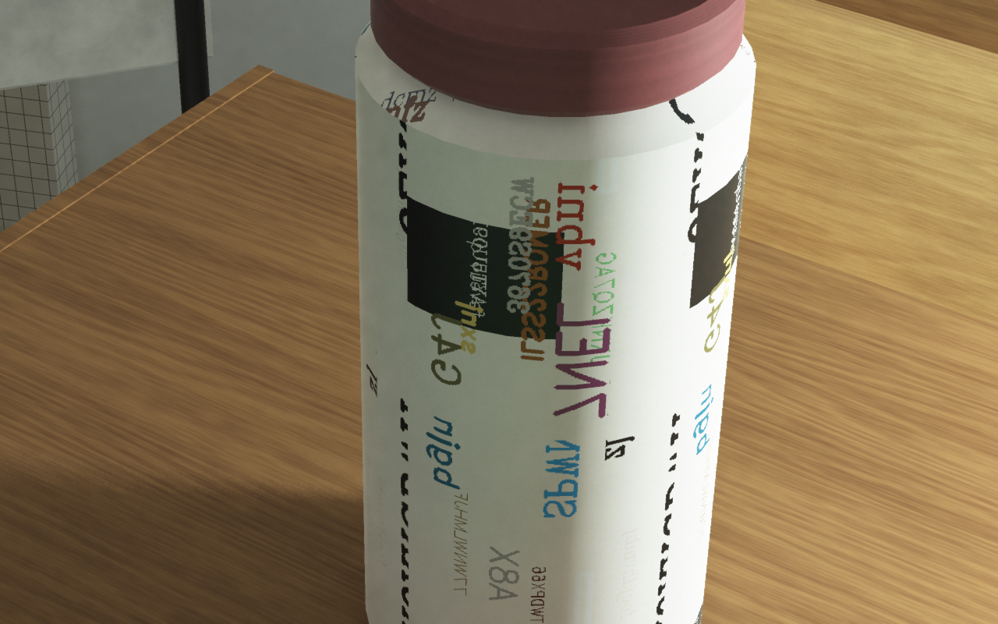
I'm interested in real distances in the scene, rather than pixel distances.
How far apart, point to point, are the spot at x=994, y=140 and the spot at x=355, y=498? Estimated: 12.8 in.
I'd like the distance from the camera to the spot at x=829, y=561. Close to 18.2 in.
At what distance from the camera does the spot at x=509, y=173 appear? Estimated at 13.7 in.
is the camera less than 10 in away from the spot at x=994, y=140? no
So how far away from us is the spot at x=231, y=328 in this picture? It's about 20.7 in away.
